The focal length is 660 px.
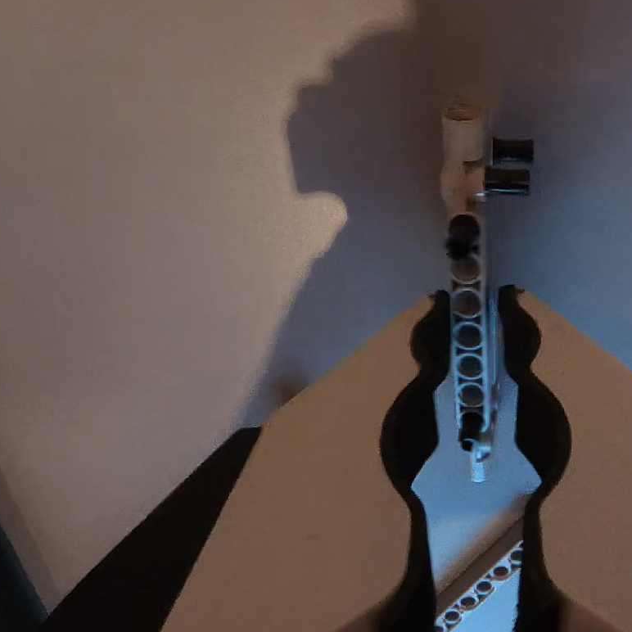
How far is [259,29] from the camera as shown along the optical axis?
14.5 cm

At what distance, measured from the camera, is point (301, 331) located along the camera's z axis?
0.567ft

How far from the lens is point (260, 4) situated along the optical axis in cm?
14.3

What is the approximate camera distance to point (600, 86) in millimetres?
135

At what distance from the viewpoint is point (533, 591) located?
67 millimetres

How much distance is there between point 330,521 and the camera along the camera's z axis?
0.081m

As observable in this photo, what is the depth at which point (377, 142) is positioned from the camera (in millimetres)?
149

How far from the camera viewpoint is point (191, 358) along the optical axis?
181 mm
